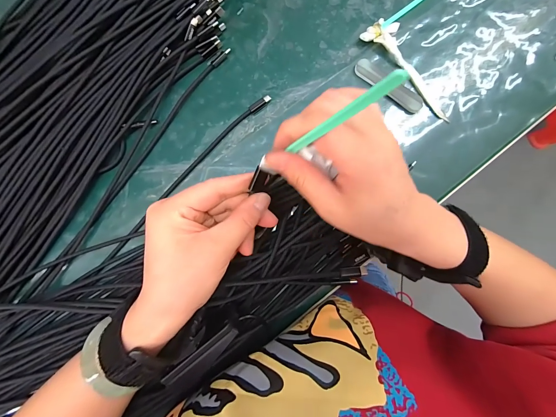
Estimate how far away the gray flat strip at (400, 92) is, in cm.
30.4
